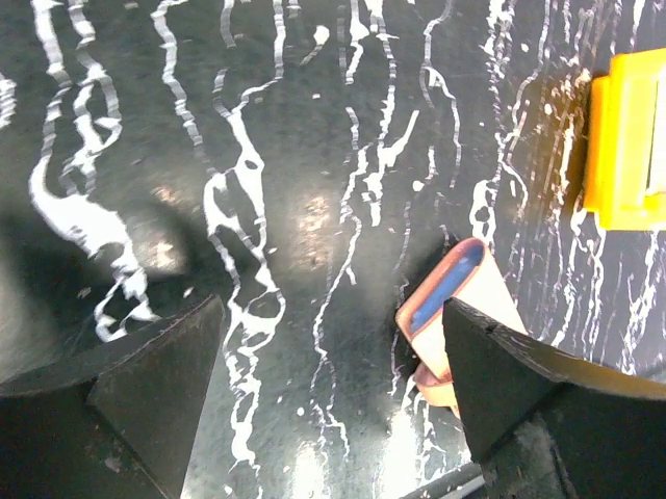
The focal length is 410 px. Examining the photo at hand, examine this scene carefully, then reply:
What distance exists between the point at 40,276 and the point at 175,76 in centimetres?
8.2

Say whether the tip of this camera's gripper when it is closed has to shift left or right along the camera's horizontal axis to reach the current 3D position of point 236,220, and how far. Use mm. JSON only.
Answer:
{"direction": "left", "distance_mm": 38}

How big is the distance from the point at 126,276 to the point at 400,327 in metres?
0.143

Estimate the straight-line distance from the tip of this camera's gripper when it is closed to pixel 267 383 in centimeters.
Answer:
6.3

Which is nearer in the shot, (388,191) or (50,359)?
(50,359)

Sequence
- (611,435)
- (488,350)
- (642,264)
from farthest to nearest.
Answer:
(642,264)
(488,350)
(611,435)

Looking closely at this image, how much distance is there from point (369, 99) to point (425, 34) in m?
0.051

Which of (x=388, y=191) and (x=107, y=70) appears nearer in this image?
(x=107, y=70)

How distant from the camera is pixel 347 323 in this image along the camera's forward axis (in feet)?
0.686

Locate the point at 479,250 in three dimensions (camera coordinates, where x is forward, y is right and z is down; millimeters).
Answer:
(236, 84, -2)

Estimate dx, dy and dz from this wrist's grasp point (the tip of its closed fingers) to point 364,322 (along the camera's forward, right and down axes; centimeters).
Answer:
(6.6, 1.8, 1.8)

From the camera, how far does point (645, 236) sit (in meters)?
0.420

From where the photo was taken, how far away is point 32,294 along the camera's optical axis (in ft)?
0.431

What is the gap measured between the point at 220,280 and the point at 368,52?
0.126m

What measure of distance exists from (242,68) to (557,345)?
0.333 m

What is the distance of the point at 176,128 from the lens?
14.8 cm

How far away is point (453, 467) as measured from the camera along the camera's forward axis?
0.286 metres

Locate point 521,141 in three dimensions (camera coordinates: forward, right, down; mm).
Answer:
(270, 126, -75)

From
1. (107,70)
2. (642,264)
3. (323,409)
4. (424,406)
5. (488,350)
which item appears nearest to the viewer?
(488,350)

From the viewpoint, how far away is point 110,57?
13.3 centimetres

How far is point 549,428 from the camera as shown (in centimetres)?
7.5

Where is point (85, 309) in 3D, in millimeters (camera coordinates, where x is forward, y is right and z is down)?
(141, -87, 20)

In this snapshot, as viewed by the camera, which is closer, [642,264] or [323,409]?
[323,409]

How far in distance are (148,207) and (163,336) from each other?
6.4 centimetres

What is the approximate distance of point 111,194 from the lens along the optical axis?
140mm

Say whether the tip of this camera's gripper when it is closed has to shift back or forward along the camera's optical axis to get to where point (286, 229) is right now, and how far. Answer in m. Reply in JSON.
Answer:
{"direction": "forward", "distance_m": 0.031}

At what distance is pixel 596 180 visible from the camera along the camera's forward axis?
1.016ft
